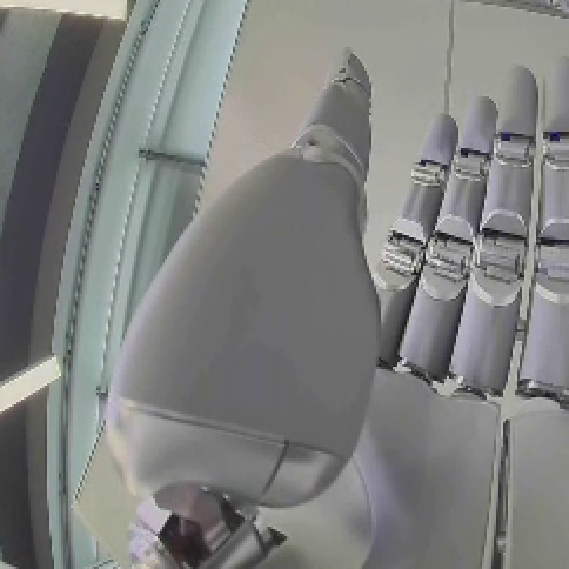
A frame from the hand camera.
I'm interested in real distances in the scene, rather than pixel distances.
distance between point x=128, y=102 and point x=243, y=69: 1.09 m
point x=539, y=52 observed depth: 0.62 m
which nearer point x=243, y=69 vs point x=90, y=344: Point x=243, y=69
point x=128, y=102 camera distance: 1.78 m
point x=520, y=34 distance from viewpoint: 0.64 m
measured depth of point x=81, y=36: 1.47 m
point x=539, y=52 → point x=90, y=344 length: 2.65 m
